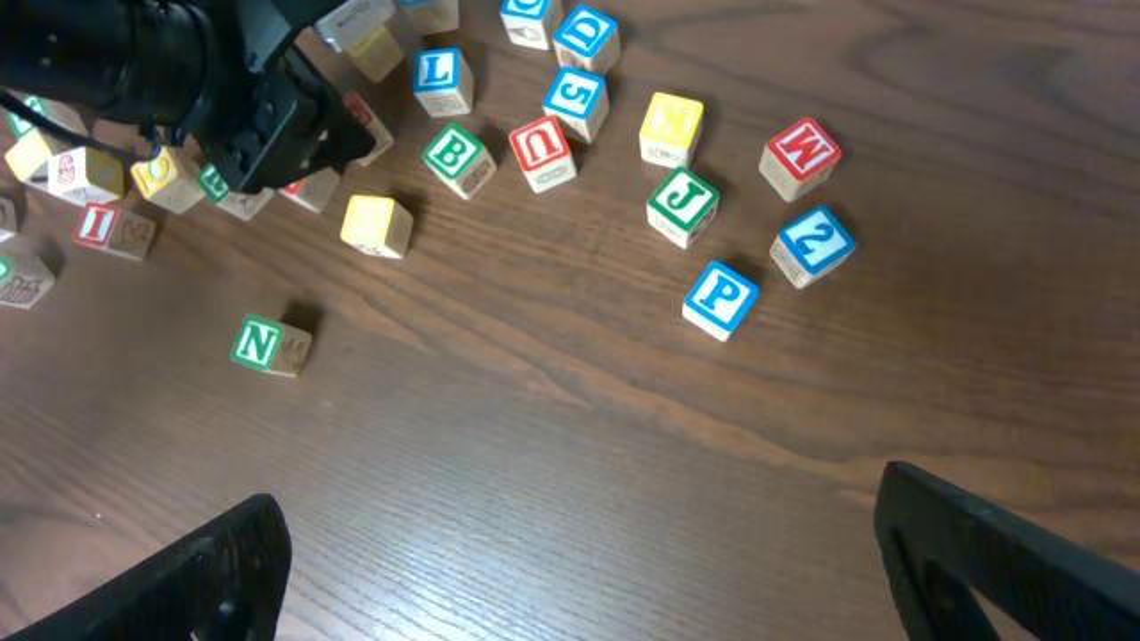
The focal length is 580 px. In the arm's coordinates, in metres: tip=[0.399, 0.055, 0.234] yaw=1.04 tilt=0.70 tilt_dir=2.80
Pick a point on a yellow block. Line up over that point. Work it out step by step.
Yellow block: at (670, 127)
Spot straight below the gripper: (632, 489)
Error right in the image ≈ 0.029 m
Error up in the image ≈ 0.202 m
Image right, in the arm's axes = (cos(yaw), sin(yaw)) = (cos(1.04), sin(1.04)) = (0.506, 0.862)
Image up, in the arm's axes = (-sin(yaw), cos(yaw)) = (-0.862, 0.506)
Move = error right × image right + error up × image up = 0.029 × (0.506, 0.862) + 0.202 × (-0.862, 0.506) = (-0.159, 0.127) m
Target = tip + move = (0.399, 0.055) + (-0.159, 0.127) = (0.240, 0.182) m
Distance to move = √((-0.159)² + 0.127²) = 0.203 m
Lined up already (within 0.02 m)? 0.203 ≥ 0.02, so no
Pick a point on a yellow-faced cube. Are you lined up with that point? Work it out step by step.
Yellow-faced cube: at (378, 221)
Spot straight below the gripper: (632, 489)
Error right in the image ≈ -0.149 m
Error up in the image ≈ 0.156 m
Image right, in the arm's axes = (cos(yaw), sin(yaw)) = (cos(1.04), sin(1.04)) = (0.506, 0.862)
Image up, in the arm's axes = (-sin(yaw), cos(yaw)) = (-0.862, 0.506)
Move = error right × image right + error up × image up = -0.149 × (0.506, 0.862) + 0.156 × (-0.862, 0.506) = (-0.210, -0.050) m
Target = tip + move = (0.399, 0.055) + (-0.210, -0.050) = (0.189, 0.005) m
Distance to move = √((-0.210)² + (-0.050)²) = 0.216 m
Lined up (within 0.02 m)? 0.216 ≥ 0.02, so no
